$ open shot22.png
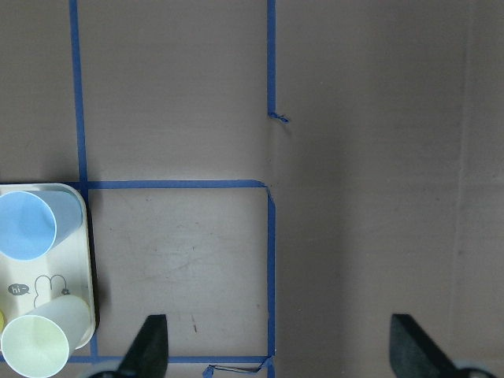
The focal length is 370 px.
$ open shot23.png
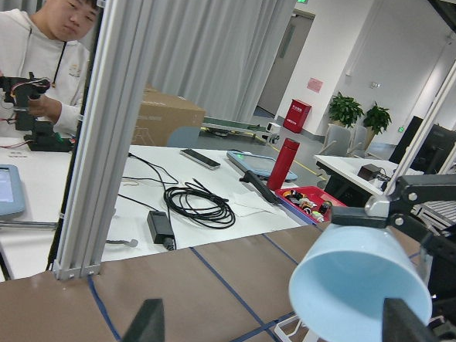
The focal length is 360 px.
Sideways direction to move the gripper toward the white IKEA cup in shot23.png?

right

